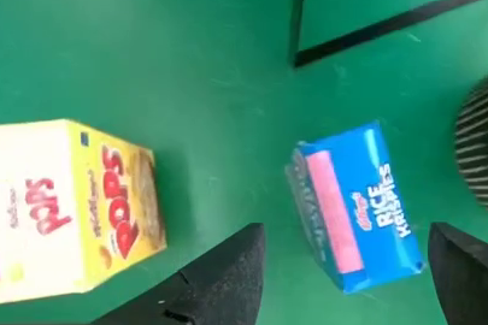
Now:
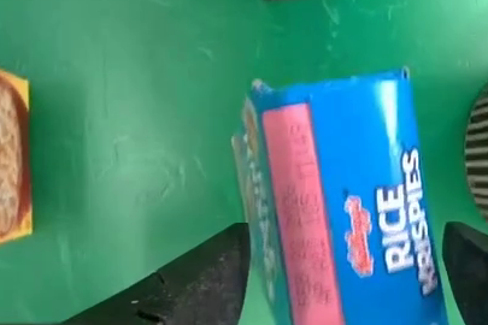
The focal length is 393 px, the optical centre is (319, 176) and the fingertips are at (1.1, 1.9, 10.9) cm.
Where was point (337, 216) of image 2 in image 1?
[349, 202]
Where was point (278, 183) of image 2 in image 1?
[318, 191]
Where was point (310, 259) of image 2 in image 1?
[338, 224]
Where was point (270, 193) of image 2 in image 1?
[315, 198]
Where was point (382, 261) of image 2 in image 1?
[375, 222]
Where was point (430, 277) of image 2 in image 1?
[404, 229]
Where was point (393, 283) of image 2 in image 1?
[383, 232]
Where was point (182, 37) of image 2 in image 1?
[241, 104]
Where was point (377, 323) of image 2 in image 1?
[381, 256]
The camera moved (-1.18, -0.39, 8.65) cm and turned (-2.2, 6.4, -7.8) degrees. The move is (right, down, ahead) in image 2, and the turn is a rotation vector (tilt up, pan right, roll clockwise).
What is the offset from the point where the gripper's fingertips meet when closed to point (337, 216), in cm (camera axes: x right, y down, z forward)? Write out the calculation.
Same point in image 1: (349, 202)
Lens distortion: small
Corrected for the turn = (349, 202) rotated by (2.2, -6.4, 7.8) degrees = (302, 188)
Shift in x = 302 − 337 = -35 px
Pixels from centre = 302 − 319 = -17 px
Depth = (focal length × move right − pixels from centre × move ahead) ÷ shift = (393 × (-1.18) − (-17) × 8.65) ÷ (-35) = (-463.74 − (-147.05)) ÷ (-35) = -316.69 ÷ (-35) = 9.0 cm
Right of the camera = (x − centre x) × depth ÷ focal length = (337 − 319) × 9.0 ÷ 393 = 0.4 cm
Down from the camera = (y − centre y) × depth ÷ focal length = (216 − 176) × 9.0 ÷ 393 = 0.9 cm
Offset = (right, down, depth) − fingertips = (0.4, 0.9, 9.0) − (1.1, 1.9, 10.9) = (-0.7, -1.0, -1.9) cm
Between the fingers? maybe
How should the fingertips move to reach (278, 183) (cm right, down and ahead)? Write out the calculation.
Same point in image 1: (318, 191)
Lens distortion: small, but there's too little parallax to triangulate reliably
Depth ≈ 9.0 cm
Right of the camera = (x − centre x) × depth ÷ focal length = (278 − 319) × 9.0 ÷ 393 = -0.9 cm
Down from the camera = (y − centre y) × depth ÷ focal length = (183 − 176) × 9.0 ÷ 393 = 0.2 cm
Offset = (right, down, depth) − fingertips = (-0.9, 0.2, 9.0) − (1.1, 1.9, 10.9) = (-2.0, -1.7, -1.9) cm
Between the fingers? no
